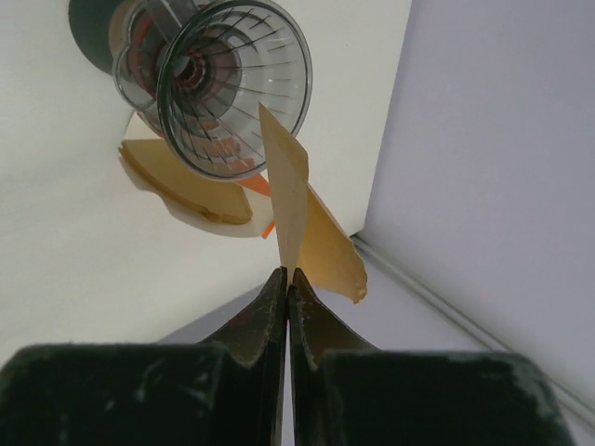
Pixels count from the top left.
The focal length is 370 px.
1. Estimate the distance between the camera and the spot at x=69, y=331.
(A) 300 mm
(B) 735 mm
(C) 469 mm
(C) 469 mm
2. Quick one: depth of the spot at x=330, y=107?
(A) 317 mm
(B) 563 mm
(B) 563 mm
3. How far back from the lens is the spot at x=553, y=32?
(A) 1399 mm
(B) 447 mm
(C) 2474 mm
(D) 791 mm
(B) 447 mm
